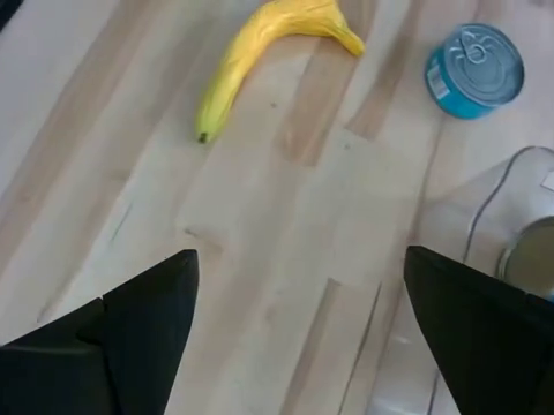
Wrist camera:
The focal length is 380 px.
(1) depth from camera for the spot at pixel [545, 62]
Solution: 0.406m
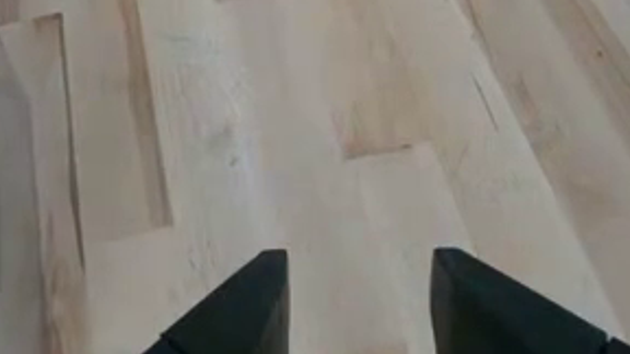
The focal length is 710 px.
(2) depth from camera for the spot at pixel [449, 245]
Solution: 0.326m
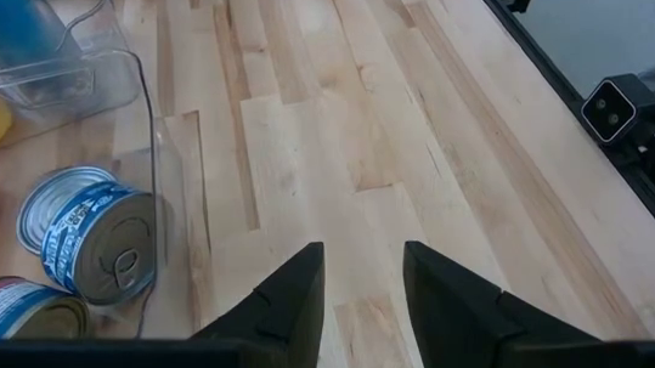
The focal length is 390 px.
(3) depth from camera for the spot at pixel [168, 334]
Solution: 0.293m
